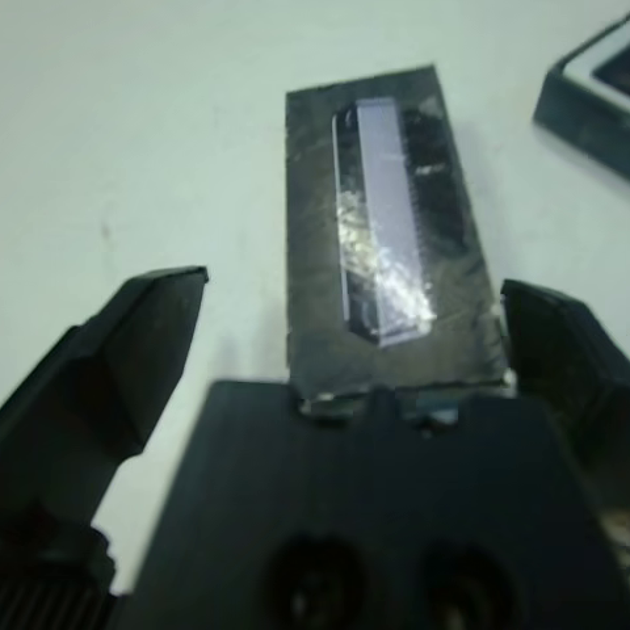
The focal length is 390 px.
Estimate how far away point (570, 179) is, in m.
0.133
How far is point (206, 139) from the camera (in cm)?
17.2
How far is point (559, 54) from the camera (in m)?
0.159
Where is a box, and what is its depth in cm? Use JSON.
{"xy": [393, 309], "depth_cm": 9.3}
